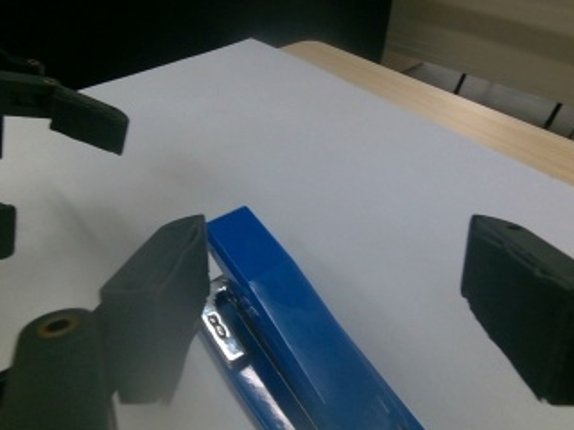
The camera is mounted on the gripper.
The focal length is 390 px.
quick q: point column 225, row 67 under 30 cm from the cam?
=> No
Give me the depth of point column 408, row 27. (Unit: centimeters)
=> Around 142.8 cm
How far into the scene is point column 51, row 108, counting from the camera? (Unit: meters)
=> Around 0.209 m
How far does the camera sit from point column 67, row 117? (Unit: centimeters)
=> Around 20.7 cm
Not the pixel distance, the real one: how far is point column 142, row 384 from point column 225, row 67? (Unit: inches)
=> Around 17.1 in
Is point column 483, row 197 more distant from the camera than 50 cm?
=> No
